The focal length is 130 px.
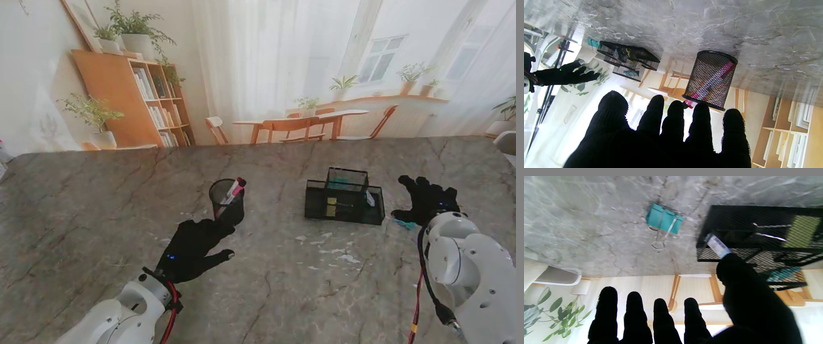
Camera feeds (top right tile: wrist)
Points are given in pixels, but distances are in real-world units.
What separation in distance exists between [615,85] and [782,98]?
0.878 meters

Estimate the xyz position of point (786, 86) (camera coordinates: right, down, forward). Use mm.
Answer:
(264, 1, 286)

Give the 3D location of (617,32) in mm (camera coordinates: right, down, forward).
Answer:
(-128, -129, 310)

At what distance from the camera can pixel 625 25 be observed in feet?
0.823

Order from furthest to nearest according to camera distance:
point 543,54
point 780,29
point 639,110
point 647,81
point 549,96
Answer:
point 543,54 → point 549,96 → point 647,81 → point 639,110 → point 780,29

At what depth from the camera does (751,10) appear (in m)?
0.117

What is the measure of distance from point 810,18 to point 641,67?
40.9 centimetres

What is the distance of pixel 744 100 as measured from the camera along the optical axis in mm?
466

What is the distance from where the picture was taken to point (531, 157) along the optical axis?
2.996 ft

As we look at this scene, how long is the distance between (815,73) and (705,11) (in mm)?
199

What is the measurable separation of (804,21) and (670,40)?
18.6cm

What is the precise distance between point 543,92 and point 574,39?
820 millimetres

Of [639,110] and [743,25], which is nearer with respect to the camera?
[743,25]

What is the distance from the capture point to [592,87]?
38.50 inches

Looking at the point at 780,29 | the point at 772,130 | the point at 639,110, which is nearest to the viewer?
the point at 780,29

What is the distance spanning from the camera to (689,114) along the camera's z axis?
534 mm

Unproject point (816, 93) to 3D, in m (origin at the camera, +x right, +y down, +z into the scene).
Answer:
(0.318, 0.018, 0.270)

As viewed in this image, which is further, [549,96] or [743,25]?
[549,96]

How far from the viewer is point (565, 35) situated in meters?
0.610

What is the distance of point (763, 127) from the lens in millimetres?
406

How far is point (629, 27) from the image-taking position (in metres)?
0.255

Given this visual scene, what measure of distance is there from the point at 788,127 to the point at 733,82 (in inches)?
7.99

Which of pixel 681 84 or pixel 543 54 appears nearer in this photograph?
pixel 681 84
